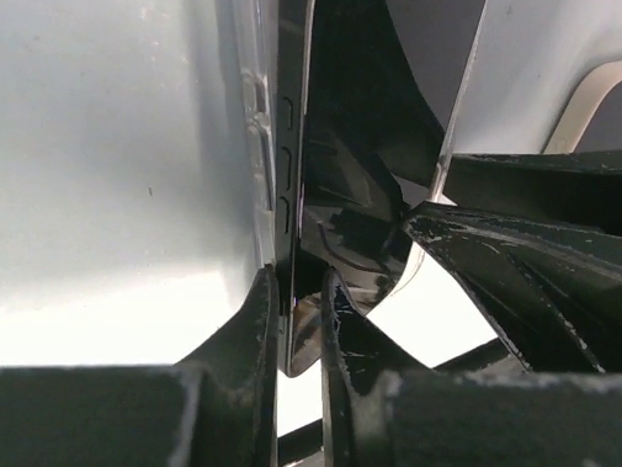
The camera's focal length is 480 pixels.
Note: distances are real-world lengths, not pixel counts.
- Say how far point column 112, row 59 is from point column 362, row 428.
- 3 inches.
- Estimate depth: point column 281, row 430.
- 11 inches.
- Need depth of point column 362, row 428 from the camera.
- 2 inches.
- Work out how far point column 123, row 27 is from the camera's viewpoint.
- 4 inches.
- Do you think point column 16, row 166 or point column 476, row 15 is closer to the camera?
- Point column 16, row 166.
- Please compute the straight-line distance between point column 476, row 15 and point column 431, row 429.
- 5 inches.
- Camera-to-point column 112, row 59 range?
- 4 inches.
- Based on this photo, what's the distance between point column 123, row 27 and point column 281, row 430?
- 9 inches.
